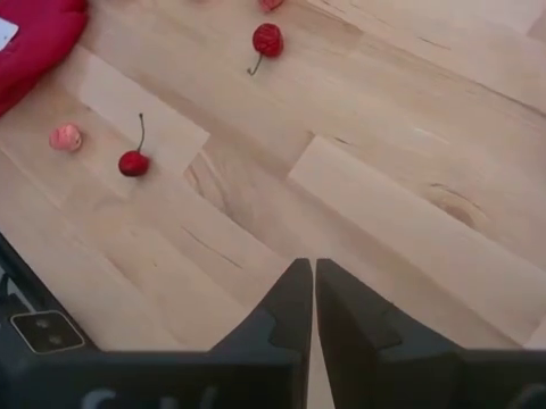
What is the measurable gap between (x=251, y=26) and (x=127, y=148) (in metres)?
0.158

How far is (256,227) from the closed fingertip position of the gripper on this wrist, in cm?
17.7

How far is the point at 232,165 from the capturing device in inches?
11.96

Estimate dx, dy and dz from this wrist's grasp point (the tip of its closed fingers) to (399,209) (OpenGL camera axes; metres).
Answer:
(0.075, 0.016, -0.146)

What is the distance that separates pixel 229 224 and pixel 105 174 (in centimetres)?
13.7

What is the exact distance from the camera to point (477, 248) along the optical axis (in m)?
0.234

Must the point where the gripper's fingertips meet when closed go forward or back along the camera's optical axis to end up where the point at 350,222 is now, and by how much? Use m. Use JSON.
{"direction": "forward", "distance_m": 0.154}

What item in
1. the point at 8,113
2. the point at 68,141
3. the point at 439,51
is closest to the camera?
the point at 439,51

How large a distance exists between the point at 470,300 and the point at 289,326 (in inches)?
8.13

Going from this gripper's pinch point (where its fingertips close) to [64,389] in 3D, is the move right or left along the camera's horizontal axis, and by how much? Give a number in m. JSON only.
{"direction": "left", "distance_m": 0.034}

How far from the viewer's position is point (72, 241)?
336mm

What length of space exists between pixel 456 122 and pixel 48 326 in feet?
1.111

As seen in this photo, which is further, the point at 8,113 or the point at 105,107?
the point at 8,113

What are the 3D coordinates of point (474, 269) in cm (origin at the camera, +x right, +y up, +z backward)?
(12.9, -4.2, -23.1)

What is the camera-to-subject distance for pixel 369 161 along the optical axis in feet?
0.884

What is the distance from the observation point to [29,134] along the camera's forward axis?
38.6 centimetres

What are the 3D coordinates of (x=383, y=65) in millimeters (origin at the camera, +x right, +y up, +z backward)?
(86, 108, -284)

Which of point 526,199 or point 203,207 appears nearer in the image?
point 526,199

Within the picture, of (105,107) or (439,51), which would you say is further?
(105,107)

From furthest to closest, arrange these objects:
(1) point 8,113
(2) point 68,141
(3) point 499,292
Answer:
(1) point 8,113 > (2) point 68,141 > (3) point 499,292

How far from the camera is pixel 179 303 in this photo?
289mm

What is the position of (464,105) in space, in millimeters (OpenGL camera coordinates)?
(136, 71, -258)

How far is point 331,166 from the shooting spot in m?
0.277

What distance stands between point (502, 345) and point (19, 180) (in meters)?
0.437

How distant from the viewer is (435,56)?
0.897ft

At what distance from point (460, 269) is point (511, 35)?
0.173 metres

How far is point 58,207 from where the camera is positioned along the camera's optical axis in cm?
35.1
